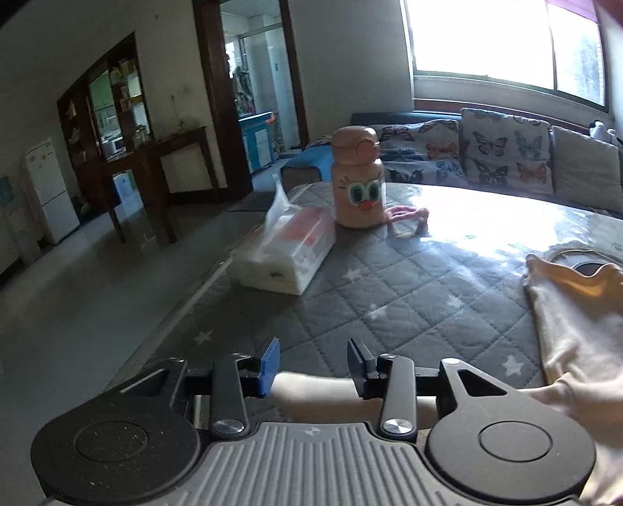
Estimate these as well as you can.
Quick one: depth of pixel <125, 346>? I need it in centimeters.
128.1
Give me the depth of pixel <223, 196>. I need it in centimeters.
262.6
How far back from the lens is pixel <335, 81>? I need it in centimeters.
171.2
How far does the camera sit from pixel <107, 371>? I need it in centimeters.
114.0
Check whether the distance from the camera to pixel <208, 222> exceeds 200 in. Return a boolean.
False
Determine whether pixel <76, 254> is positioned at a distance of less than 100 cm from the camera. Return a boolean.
False
